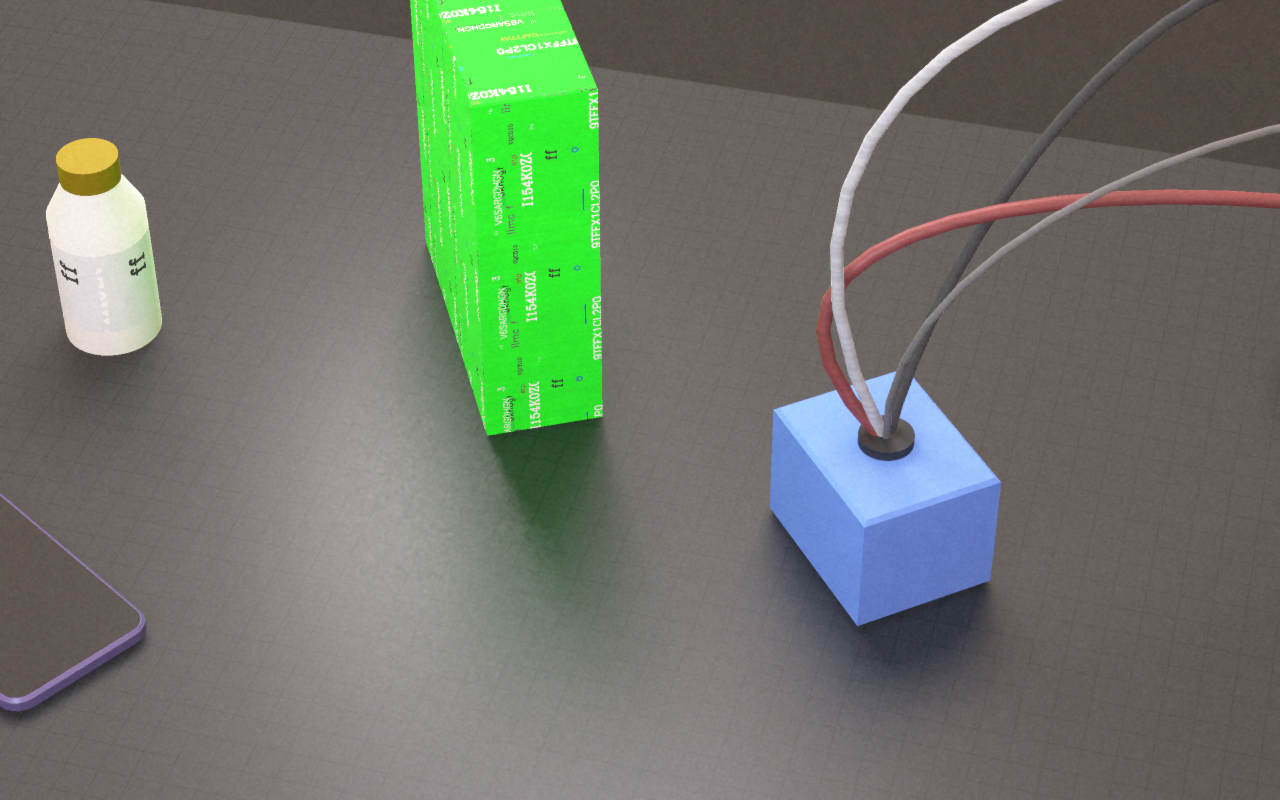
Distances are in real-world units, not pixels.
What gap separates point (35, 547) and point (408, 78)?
1.381ft

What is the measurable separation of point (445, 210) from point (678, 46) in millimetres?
1536

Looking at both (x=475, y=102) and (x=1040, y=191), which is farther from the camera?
(x=1040, y=191)

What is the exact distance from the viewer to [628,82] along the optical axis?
158.5 cm

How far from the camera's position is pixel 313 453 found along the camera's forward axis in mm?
1346

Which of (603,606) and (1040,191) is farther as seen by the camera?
(1040,191)

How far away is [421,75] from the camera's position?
1.378m

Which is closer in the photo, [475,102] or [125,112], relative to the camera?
[475,102]

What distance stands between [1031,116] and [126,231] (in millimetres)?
1571

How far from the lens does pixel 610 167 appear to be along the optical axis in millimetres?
1523

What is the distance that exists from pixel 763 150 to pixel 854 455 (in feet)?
1.088

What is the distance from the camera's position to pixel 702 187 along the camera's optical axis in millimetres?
1509

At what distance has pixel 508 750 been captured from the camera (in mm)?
1200

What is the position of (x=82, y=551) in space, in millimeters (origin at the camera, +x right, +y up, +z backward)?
(-259, -70, -1294)

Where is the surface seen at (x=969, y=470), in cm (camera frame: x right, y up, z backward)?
(14.6, -3.1, -123.9)

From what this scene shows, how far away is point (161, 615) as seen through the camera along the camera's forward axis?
1.262m

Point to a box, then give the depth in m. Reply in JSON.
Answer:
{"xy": [513, 203], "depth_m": 1.268}

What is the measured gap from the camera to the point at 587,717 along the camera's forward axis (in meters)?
1.214
